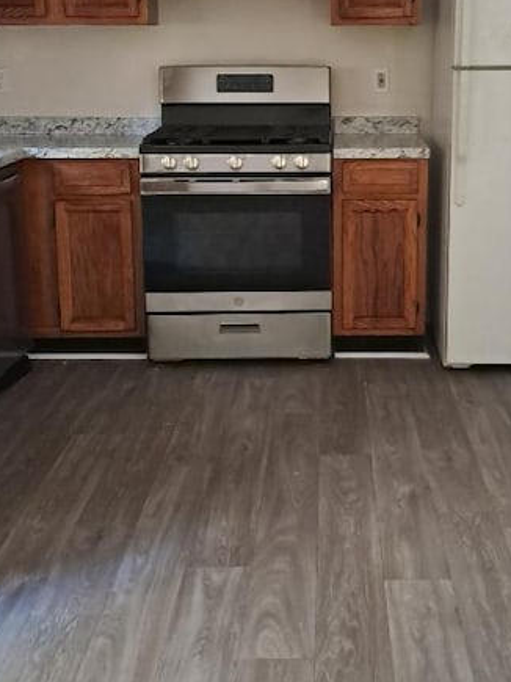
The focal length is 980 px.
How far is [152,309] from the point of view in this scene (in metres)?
3.99

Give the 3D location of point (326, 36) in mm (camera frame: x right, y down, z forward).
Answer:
(315, -1345, 4217)

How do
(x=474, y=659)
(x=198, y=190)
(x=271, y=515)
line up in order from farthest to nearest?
(x=198, y=190)
(x=271, y=515)
(x=474, y=659)

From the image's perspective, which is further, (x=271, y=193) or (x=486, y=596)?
(x=271, y=193)

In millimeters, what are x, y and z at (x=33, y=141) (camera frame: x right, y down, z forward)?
(-946, -850, 4150)

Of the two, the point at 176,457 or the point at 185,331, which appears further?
the point at 185,331

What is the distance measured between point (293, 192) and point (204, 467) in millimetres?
1233

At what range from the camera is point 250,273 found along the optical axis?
12.9 ft

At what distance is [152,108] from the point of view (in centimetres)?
437

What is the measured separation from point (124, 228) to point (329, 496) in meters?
1.59

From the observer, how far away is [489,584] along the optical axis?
2454 millimetres

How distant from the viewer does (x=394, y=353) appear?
13.4ft

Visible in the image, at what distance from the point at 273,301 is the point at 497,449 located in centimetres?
115

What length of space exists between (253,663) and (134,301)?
84.0 inches

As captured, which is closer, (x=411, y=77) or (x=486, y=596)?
(x=486, y=596)

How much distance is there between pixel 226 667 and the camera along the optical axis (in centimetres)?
219

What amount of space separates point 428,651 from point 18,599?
98 centimetres

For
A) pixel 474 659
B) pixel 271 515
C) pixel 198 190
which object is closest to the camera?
pixel 474 659

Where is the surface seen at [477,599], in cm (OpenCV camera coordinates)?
(53, 61, 239)

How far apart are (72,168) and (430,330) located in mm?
1668

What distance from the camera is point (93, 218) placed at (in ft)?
13.1

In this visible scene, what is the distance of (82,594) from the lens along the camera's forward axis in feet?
8.11

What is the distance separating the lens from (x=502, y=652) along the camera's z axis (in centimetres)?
220
